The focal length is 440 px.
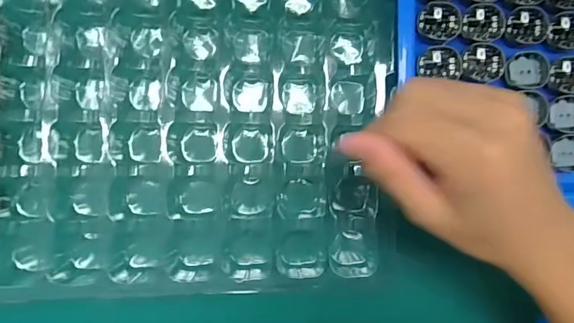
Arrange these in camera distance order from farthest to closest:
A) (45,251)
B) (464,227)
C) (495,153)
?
(45,251) → (464,227) → (495,153)

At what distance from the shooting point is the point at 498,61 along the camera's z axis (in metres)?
0.278

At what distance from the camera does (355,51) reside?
287 mm

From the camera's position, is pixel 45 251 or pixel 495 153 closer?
pixel 495 153

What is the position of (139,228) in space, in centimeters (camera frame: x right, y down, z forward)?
(-8.2, 3.8, 26.2)

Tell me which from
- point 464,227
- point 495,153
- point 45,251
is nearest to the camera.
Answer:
point 495,153

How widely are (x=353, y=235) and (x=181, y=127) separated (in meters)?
0.126

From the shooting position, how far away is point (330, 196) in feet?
0.932

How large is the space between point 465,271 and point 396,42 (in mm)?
151

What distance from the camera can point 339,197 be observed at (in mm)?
287

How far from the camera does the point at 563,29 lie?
11.01 inches

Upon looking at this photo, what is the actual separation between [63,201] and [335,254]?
166 millimetres

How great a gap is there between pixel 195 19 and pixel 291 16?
6.0 centimetres

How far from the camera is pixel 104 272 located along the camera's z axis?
0.279m

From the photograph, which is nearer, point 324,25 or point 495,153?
point 495,153

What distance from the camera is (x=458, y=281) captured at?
27.9 centimetres

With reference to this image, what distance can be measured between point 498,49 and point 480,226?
0.143 m

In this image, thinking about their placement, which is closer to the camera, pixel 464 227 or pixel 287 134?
pixel 464 227

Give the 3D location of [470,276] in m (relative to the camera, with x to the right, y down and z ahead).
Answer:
(0.116, 0.073, 0.273)

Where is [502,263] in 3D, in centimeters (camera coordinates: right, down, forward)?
(10.4, 4.9, 20.6)

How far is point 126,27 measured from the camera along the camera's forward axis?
11.10 inches

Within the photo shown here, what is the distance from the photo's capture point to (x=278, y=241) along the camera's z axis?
0.285 metres

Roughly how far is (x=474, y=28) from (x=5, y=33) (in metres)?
0.287
